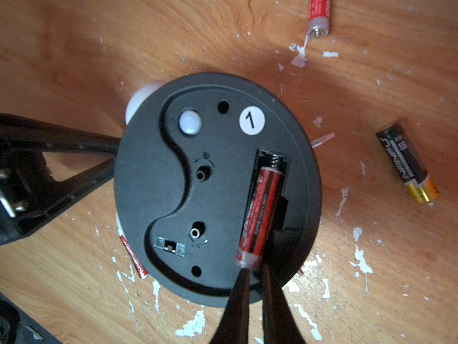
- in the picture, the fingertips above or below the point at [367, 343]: above
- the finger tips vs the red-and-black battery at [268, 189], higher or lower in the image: lower
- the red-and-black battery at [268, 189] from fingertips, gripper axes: 0.004 m right, 0.037 m up, 0.017 m forward
